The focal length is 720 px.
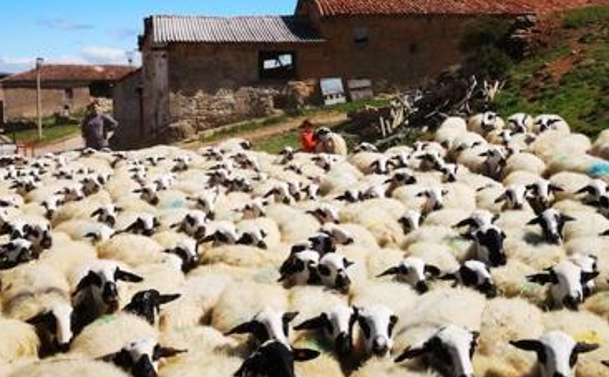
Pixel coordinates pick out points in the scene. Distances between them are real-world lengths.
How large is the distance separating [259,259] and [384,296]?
1977 millimetres

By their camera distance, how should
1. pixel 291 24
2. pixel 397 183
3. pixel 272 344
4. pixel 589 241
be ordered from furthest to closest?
pixel 291 24 > pixel 397 183 > pixel 589 241 > pixel 272 344

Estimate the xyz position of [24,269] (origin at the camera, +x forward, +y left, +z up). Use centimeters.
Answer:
(763, 290, -84)

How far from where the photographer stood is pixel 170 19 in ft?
103

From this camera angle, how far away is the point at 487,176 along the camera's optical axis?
13.1m

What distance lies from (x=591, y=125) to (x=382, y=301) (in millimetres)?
11559

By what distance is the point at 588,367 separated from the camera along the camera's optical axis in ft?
16.7

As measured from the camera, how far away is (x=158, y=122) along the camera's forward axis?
30.2 m

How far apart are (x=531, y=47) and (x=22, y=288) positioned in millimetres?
19688

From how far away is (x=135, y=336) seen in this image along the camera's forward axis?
5957 mm

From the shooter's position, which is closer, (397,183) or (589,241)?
(589,241)

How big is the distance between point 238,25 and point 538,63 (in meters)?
14.3

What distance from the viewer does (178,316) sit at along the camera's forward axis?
6.62 m

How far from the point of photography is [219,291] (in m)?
7.15

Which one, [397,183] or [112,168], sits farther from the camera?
[112,168]

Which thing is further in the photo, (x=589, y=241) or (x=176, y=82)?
(x=176, y=82)

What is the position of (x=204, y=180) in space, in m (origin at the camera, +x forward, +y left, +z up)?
(14.07, 1.93, 0.16)

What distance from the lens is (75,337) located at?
6.30 m

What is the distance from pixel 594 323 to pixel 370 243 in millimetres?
3562

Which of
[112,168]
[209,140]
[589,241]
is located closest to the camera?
[589,241]

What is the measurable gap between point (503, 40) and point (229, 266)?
712 inches

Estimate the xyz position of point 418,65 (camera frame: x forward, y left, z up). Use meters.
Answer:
(31.10, -5.03, 5.39)

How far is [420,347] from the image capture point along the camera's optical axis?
5.21 meters
